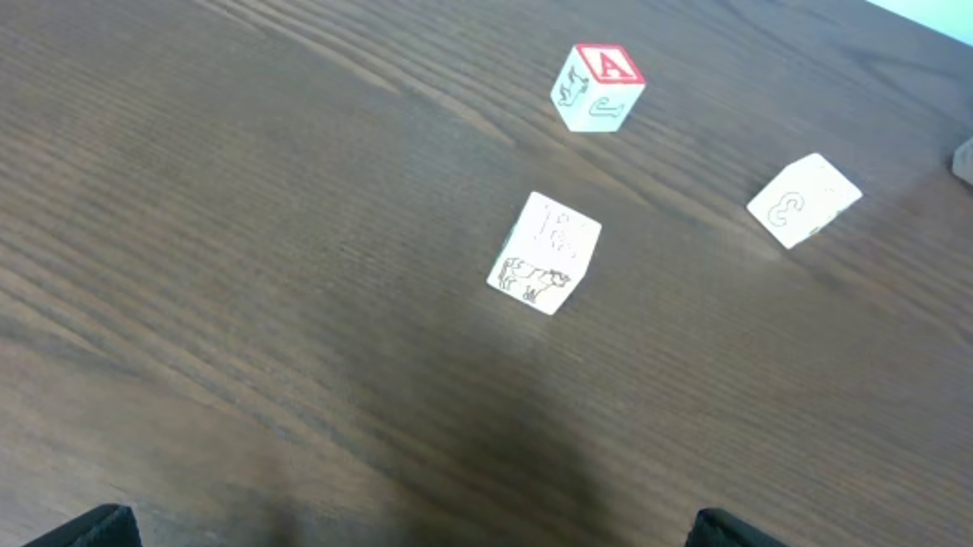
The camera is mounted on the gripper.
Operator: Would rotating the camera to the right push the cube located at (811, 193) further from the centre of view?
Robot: no
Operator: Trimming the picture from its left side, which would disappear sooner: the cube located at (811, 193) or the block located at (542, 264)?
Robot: the block
